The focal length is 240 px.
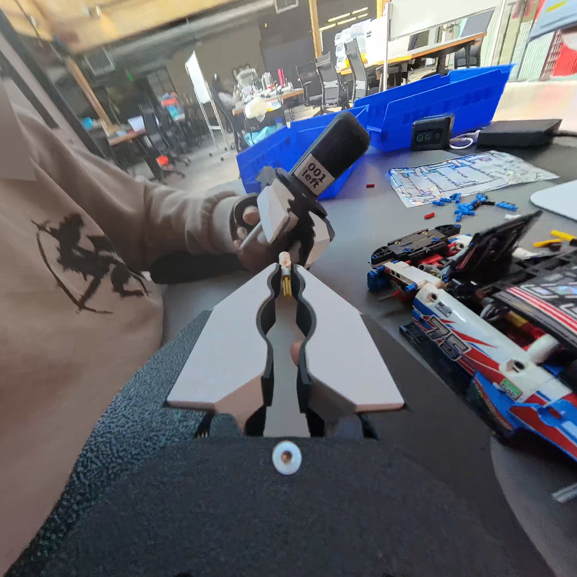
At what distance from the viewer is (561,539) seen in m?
0.115

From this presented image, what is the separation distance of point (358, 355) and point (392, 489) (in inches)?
1.40

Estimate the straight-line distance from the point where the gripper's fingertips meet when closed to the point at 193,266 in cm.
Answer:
27.0

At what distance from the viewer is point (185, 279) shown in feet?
1.237

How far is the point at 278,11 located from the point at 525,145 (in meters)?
6.810

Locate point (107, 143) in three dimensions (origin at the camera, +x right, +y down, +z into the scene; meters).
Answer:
(-2.160, -1.727, 2.883)

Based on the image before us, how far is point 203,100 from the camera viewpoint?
405.8cm

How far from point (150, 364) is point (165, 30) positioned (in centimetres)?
726.5

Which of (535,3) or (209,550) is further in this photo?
(535,3)

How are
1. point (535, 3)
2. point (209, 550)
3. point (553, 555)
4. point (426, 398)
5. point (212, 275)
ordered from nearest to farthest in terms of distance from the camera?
point (209, 550) → point (426, 398) → point (553, 555) → point (212, 275) → point (535, 3)

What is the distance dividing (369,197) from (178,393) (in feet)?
1.506

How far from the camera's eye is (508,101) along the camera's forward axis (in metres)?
3.070

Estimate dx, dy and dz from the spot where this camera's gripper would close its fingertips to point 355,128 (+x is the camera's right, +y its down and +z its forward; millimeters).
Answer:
(64, -140, 81)

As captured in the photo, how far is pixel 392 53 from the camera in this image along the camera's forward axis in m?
2.930

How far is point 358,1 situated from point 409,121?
6.511 meters

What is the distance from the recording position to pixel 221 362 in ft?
0.244

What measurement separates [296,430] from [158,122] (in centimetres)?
525.7

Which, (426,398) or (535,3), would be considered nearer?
(426,398)

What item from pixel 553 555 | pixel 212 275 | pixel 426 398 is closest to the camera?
pixel 426 398

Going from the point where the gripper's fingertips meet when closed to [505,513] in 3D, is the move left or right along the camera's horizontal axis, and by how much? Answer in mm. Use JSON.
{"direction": "right", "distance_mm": 41}

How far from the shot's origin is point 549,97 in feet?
9.226

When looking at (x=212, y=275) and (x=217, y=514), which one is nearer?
(x=217, y=514)

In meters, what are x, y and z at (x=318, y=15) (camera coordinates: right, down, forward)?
(0.587, -5.364, 4.756)

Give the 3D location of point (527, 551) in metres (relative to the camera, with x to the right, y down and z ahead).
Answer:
(0.041, 0.045, 0.042)

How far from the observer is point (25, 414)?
0.163m

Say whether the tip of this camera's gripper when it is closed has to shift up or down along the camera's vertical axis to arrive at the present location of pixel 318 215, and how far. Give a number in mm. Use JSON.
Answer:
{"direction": "up", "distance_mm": 63}

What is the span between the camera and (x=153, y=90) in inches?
193.28
